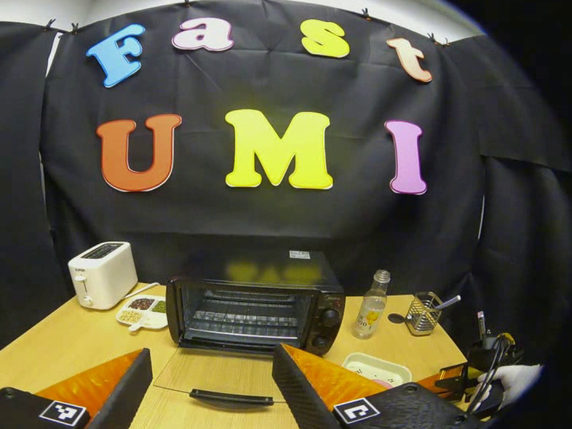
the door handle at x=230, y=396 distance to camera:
29 cm
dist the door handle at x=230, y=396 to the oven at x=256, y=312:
26 cm
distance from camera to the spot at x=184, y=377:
35 cm
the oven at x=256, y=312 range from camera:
54 cm
